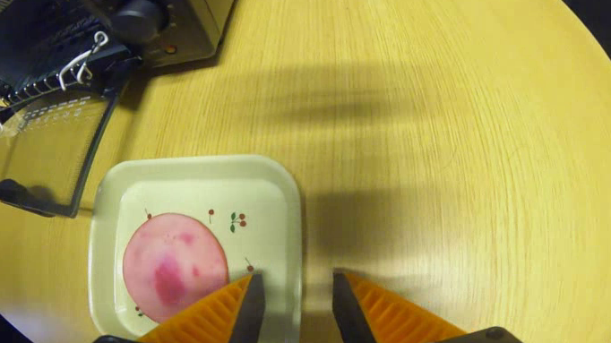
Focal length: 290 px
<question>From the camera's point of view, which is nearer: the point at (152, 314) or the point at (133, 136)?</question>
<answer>The point at (152, 314).</answer>
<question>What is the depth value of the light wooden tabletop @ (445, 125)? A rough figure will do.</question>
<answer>18 cm.</answer>
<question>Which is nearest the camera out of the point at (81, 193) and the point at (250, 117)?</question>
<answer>The point at (81, 193).</answer>
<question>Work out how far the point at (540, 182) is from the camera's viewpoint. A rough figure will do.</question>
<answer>15 cm.</answer>
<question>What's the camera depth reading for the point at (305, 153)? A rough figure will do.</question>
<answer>19 cm.</answer>
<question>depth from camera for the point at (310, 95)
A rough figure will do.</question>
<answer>20 cm.</answer>
